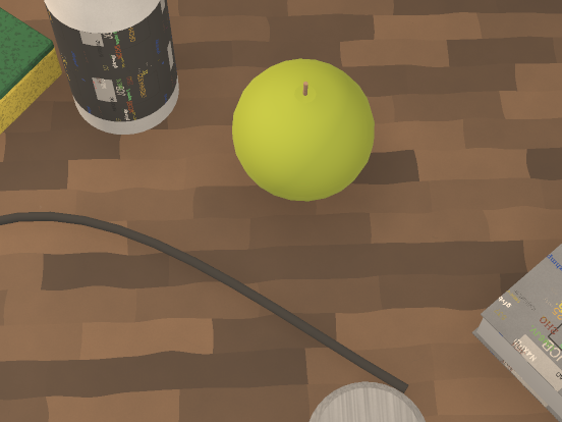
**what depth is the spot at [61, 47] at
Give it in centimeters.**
60.8

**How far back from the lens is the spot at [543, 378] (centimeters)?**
57.0

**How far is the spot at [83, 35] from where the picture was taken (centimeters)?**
57.8

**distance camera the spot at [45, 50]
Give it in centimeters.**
65.5

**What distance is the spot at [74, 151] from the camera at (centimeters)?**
66.1

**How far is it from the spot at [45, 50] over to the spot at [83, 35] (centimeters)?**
8.5

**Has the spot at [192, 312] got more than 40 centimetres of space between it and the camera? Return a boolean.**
true

